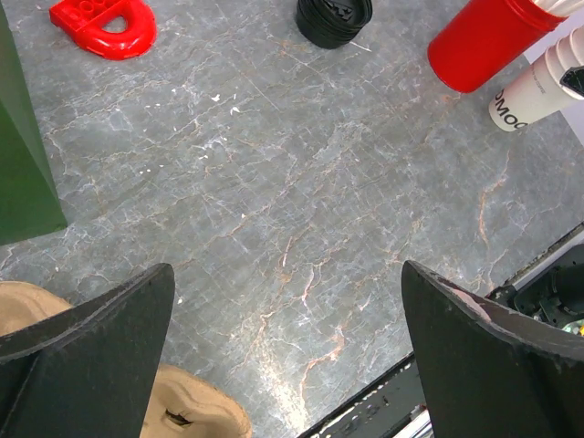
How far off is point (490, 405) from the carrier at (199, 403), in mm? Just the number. 229
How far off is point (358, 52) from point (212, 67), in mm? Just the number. 218
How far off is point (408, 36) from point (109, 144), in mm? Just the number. 474
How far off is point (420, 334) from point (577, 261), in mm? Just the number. 586
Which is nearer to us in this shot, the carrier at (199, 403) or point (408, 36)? carrier at (199, 403)
